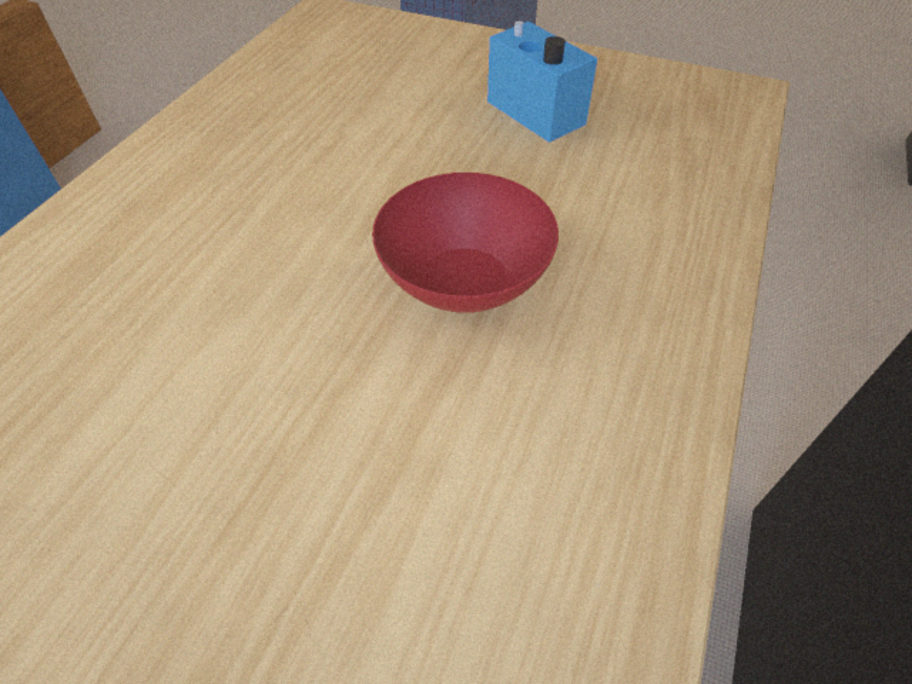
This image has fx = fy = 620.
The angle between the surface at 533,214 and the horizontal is 67°.
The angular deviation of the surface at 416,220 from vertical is 34°.
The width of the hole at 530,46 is 22 millimetres.
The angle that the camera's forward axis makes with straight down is 39°.
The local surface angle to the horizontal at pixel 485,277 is 0°.
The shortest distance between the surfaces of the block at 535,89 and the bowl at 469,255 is 135 millimetres.
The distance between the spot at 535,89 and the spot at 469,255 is 195 millimetres.
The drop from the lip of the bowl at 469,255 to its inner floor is 50 millimetres.
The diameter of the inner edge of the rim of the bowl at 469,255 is 131 millimetres.
